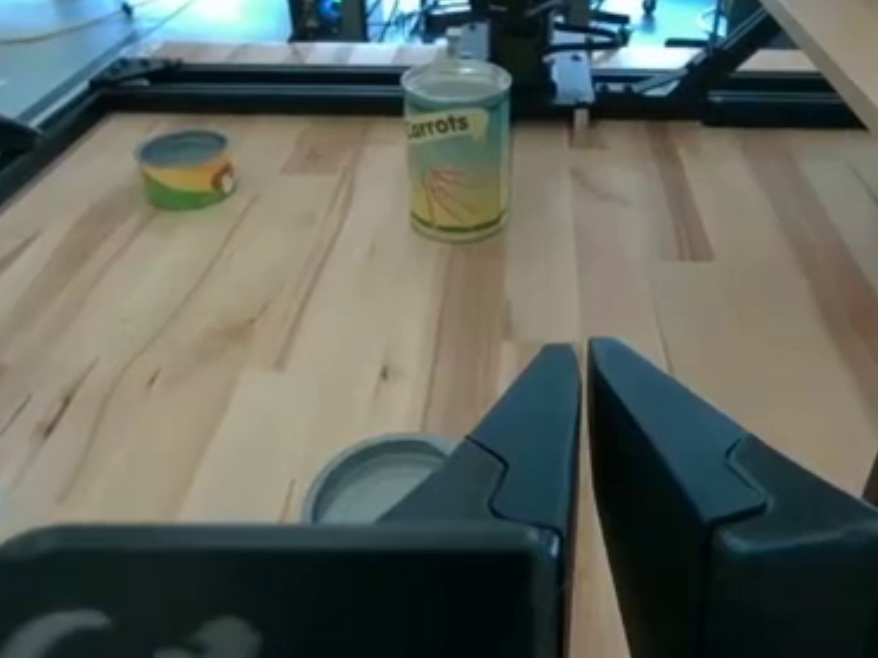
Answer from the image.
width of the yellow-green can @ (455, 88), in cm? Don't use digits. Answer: Six centimetres
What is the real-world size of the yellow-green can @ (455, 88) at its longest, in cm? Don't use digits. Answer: Eleven centimetres
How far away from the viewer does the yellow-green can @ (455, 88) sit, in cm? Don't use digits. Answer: Forty-six centimetres
